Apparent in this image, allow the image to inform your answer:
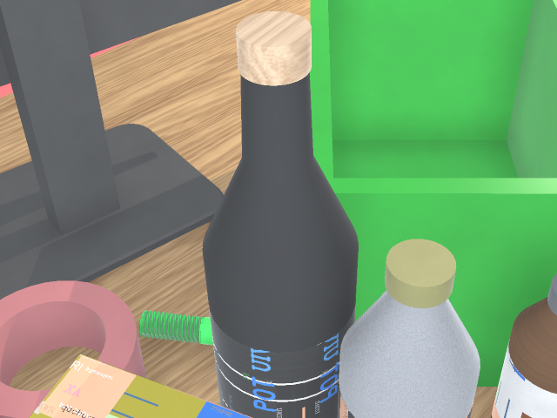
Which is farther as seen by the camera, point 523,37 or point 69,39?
point 523,37

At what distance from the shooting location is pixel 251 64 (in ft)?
1.036

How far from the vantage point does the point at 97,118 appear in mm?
629

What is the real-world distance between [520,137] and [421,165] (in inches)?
3.55

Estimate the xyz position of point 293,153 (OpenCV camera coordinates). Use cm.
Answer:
(0.6, -2.3, 34.2)

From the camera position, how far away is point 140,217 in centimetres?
68.2

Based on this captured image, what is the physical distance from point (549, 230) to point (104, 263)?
34.5cm

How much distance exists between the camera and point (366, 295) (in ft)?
1.636

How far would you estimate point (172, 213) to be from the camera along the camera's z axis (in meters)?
0.685

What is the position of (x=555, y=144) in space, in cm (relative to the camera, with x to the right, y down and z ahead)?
(21.0, -4.8, 61.2)

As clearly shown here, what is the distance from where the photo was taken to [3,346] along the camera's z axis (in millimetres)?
548

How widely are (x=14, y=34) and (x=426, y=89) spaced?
1.191 ft

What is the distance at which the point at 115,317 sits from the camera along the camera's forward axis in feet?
1.787

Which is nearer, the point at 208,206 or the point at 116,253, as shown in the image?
the point at 116,253

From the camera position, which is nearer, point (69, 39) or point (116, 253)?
point (69, 39)

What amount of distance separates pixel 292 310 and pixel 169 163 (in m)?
0.395

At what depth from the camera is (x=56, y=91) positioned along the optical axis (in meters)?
0.594
